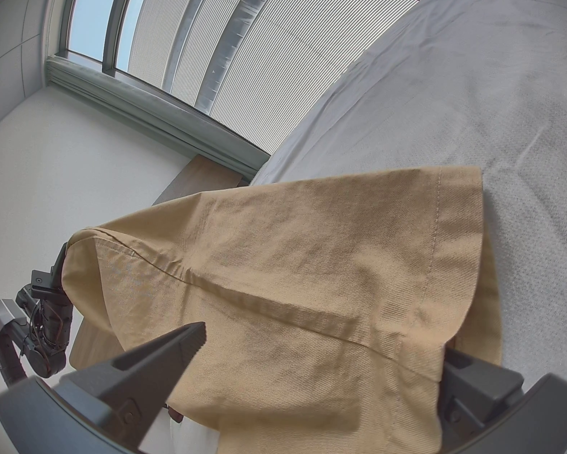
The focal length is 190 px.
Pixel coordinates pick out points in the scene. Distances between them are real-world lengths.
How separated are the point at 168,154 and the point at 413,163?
1593 millimetres

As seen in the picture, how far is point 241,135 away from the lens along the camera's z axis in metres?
1.258

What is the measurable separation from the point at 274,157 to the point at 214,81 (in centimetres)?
69.0

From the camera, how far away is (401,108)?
0.168 m

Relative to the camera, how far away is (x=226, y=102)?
42.82 inches

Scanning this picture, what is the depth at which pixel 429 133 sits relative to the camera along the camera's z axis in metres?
0.118

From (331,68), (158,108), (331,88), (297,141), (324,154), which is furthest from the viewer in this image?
(158,108)

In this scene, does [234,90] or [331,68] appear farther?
[234,90]

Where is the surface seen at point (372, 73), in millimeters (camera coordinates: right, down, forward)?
(192, -338, 314)

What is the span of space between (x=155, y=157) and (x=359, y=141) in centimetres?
148.3

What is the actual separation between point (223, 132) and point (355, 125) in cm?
113.3

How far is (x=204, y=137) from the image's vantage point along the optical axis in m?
1.150

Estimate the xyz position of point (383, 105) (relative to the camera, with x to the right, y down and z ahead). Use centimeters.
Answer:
(13.4, -16.5, 20.7)

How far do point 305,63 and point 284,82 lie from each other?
16.5cm

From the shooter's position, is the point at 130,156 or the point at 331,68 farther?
the point at 130,156

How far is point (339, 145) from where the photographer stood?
0.275m

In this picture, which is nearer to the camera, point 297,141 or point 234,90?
point 297,141

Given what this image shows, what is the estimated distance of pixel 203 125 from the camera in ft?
3.637

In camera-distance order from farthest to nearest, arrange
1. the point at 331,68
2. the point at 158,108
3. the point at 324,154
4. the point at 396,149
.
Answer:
the point at 158,108 → the point at 331,68 → the point at 324,154 → the point at 396,149

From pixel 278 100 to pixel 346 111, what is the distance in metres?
0.891

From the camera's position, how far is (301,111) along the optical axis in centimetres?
104.4

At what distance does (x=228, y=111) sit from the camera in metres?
1.136

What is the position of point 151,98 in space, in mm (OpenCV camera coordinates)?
(-911, -876, 970)
